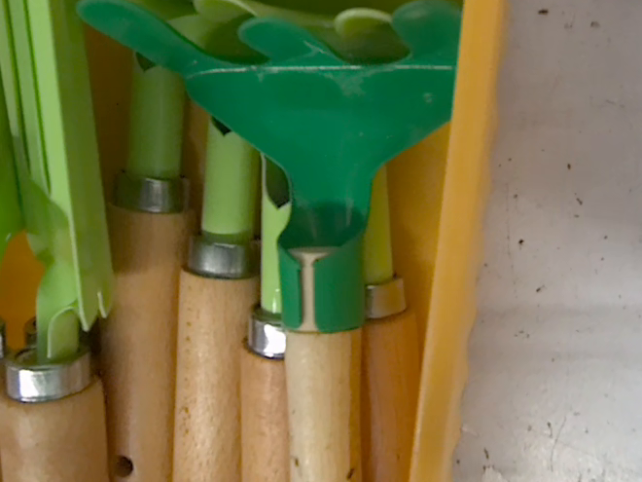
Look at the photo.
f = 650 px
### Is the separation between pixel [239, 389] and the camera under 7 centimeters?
No.

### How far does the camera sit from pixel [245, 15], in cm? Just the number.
14.9

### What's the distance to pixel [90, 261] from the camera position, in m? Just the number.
0.182

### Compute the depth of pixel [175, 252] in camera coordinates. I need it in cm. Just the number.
19.2

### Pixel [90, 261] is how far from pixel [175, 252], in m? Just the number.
0.020

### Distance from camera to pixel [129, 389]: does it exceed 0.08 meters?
Yes.

